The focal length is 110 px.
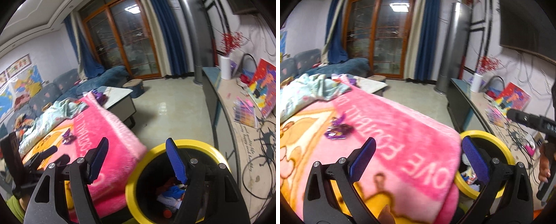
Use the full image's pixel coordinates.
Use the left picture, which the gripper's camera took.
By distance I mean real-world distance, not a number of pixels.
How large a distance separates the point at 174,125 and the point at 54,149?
102.5 centimetres

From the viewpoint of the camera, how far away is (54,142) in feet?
1.32

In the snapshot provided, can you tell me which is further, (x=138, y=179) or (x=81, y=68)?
(x=81, y=68)

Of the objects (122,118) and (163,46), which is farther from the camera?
(163,46)

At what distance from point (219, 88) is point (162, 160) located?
645 mm

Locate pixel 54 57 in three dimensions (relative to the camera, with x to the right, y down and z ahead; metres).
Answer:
(-2.564, -1.728, 2.156)

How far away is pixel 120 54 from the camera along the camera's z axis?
2.31m

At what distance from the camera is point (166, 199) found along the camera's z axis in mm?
283

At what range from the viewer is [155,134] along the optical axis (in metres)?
1.01

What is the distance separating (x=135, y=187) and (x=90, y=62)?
2826mm

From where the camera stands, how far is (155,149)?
0.980ft

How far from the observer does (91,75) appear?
2286 millimetres

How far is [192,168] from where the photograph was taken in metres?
0.07

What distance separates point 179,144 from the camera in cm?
28.7

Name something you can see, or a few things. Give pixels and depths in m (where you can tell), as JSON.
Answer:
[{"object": "long counter", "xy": [244, 120]}, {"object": "yellow-rimmed black bin", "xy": [187, 146], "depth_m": 0.277}, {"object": "white roll", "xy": [225, 68]}, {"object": "coffee table", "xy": [119, 96], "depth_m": 0.952}]

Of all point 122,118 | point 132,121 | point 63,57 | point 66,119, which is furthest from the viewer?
point 63,57

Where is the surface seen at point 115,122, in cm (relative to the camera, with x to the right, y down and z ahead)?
(-8.0, 3.6, 37.9)

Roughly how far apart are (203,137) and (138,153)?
815 mm
